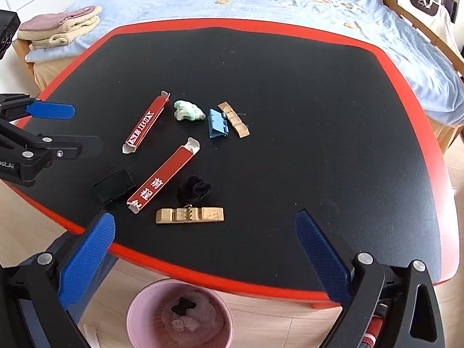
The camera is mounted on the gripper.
Q: Suppose a bug flipped the camera feed horizontally. Would the crumpled green-white wad then show up to the right or left of the small black block at (114, 185)?
A: left
Q: Reading across the image the way English is read, which one comes later, the small black block at (114, 185) or the crumpled green-white wad?
A: the crumpled green-white wad
Q: If the picture were flipped upside down, would the blue clip be below the small black block at (114, 185)?
A: yes
